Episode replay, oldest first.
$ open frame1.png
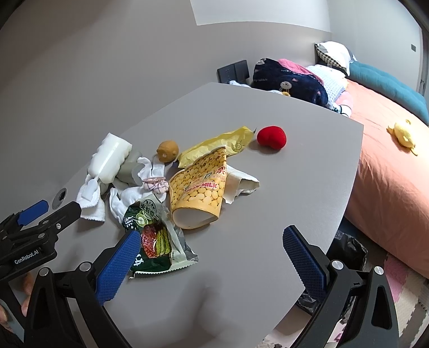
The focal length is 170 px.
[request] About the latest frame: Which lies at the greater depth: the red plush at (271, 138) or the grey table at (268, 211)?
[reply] the red plush
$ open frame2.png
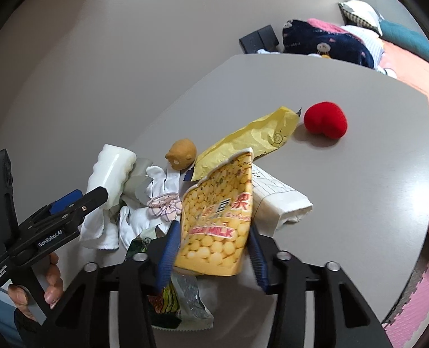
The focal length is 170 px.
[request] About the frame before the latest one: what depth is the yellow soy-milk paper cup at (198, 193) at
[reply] approximately 17.3cm
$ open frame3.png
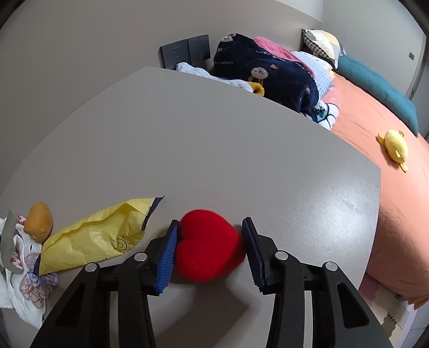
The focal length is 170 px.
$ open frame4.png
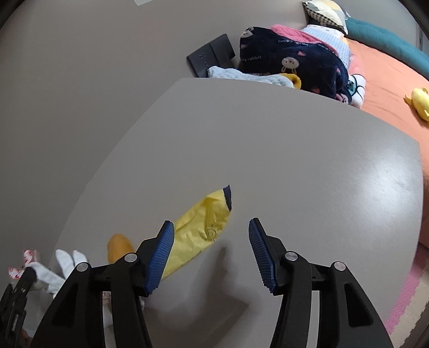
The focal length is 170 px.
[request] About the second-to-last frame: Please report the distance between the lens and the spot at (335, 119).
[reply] approximately 58.7cm
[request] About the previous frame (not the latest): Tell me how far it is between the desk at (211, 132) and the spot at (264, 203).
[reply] approximately 9.6cm
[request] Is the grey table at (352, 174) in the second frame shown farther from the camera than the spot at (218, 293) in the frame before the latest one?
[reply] yes
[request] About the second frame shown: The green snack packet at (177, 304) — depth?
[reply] approximately 10.8cm
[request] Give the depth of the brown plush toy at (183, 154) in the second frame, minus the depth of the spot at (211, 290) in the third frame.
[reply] 10.5cm
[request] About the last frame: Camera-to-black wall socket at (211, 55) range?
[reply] approximately 39.3cm
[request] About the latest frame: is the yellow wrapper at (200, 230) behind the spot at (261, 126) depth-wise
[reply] no
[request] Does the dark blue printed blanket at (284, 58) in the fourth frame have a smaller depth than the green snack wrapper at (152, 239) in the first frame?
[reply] no
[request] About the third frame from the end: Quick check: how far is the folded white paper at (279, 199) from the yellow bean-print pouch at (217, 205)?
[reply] approximately 4.4cm
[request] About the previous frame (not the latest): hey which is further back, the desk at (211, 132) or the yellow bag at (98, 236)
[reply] the desk
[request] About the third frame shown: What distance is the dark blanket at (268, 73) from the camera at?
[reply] approximately 34.7cm
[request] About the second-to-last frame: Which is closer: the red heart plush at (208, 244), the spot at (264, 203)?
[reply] the red heart plush at (208, 244)
